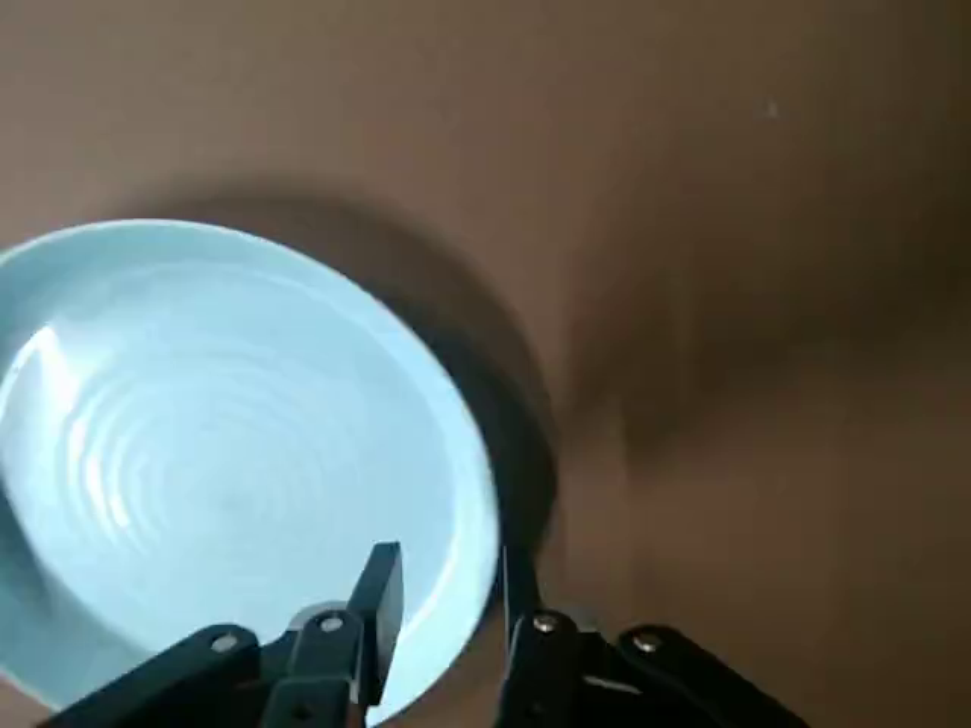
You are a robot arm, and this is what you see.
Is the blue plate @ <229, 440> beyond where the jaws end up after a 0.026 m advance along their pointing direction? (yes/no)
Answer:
yes
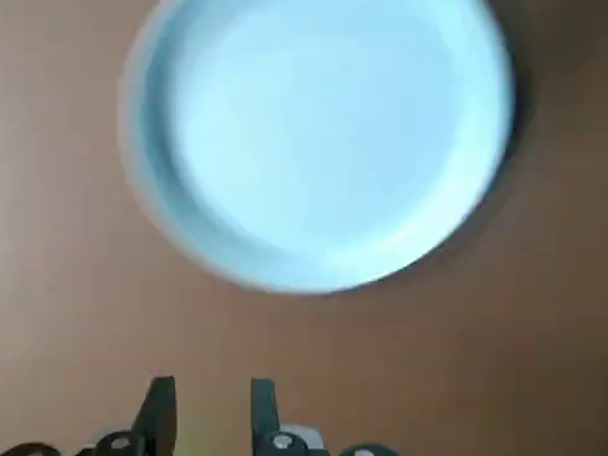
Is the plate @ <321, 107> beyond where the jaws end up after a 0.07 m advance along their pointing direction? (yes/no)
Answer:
yes
